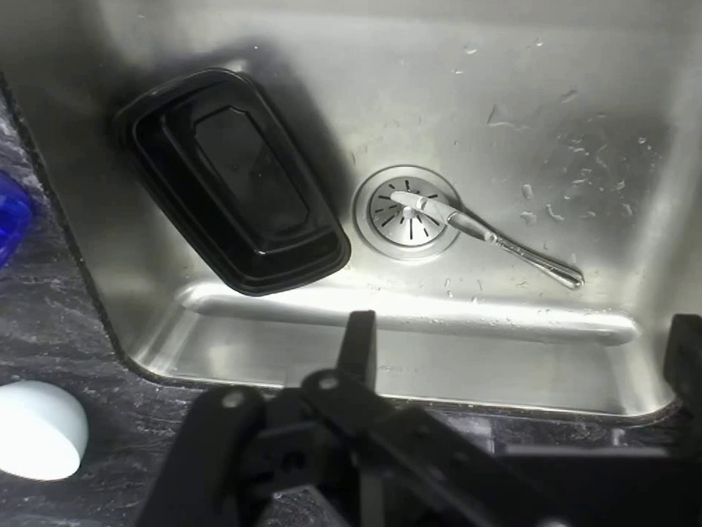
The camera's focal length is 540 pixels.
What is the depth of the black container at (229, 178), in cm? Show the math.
True size: about 22.0 cm
Edges: (166, 82), (299, 286)
Size in the image = sqrt((299 - 166)^2 + (286 - 82)^2) = 244 px
Distance from the camera = focal length * true size / size in the image = 540 * 22.0 / 244 = 48.7 cm
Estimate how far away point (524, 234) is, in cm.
57.1
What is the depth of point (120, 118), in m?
0.456
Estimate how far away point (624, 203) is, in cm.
53.3
